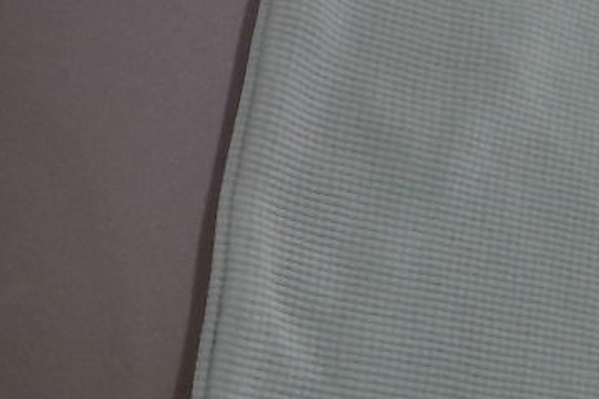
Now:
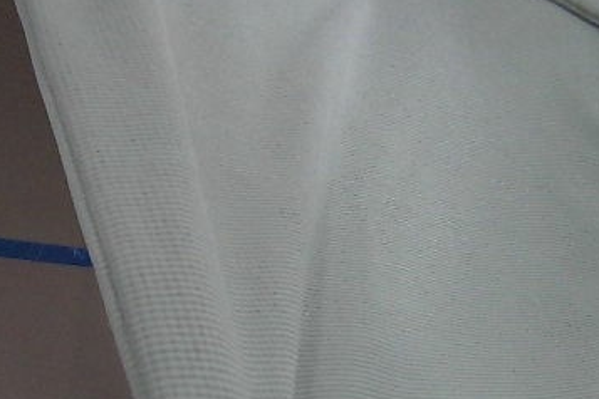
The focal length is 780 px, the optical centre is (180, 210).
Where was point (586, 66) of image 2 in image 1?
out of view
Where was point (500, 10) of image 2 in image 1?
out of view
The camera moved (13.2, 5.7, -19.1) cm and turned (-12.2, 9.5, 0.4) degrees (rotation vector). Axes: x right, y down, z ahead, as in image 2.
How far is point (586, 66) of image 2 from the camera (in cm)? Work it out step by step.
Same point in image 1: out of view, so can't triangulate
Depth by eye ~ 48.8 cm
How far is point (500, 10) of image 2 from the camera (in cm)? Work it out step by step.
Same point in image 1: out of view, so can't triangulate
Depth by eye ~ 46.8 cm
